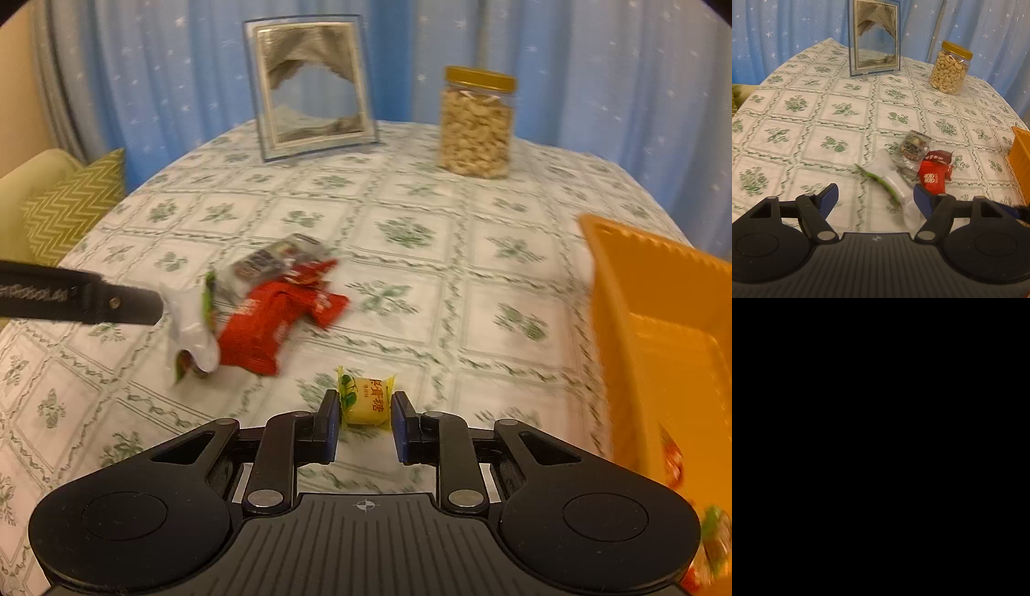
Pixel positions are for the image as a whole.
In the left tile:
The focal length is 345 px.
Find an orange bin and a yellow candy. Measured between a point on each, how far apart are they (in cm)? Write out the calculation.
Orange bin: at (641, 294), depth ≈ 20.7 cm
Yellow candy: at (368, 400), depth ≈ 14.1 cm
Gap in the image plane ≈ 22.5 cm
Depth gap = 20.7 - 14.1 = 6.6 cm
Distance = √(gap in the image plane² + depth gap²) = √(22.5² + 6.6²) = 23.4 cm
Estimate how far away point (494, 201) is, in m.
0.341
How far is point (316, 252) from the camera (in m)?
0.254
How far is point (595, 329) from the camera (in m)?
0.209
